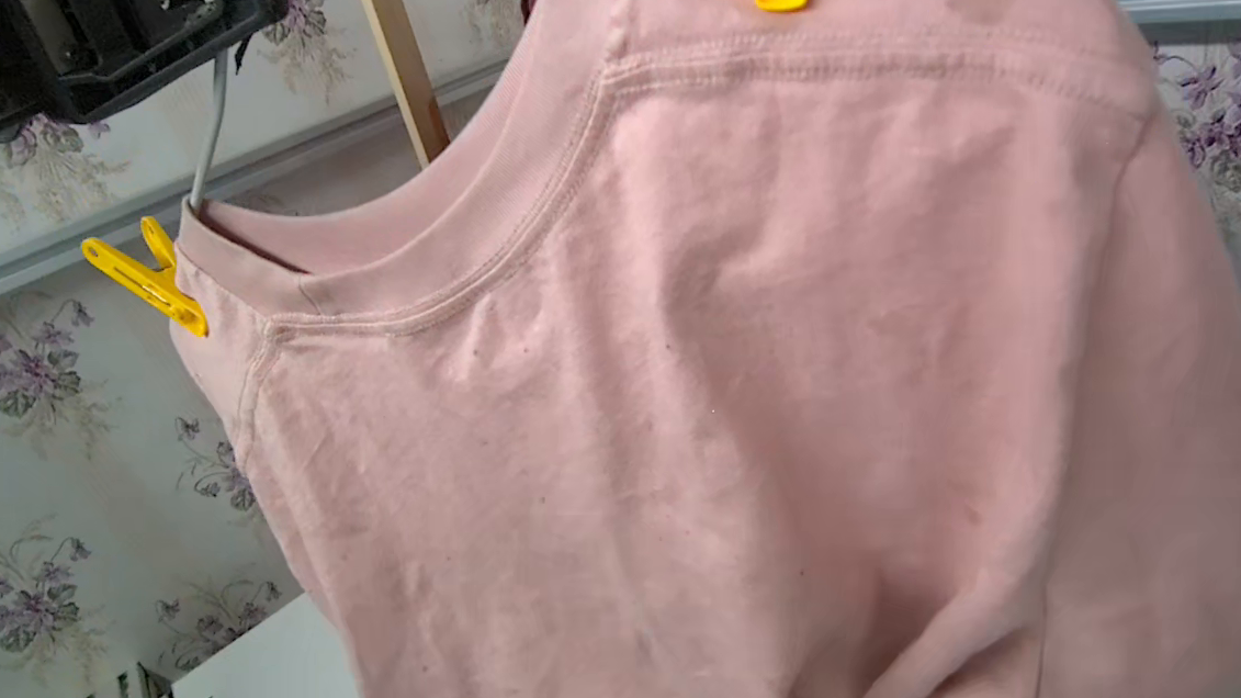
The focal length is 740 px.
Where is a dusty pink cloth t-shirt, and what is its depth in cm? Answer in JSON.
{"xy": [762, 437], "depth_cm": 23.6}
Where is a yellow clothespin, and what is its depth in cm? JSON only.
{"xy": [147, 281], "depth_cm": 31.7}
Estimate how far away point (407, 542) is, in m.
0.29
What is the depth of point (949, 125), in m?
0.19
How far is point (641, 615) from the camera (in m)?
0.27
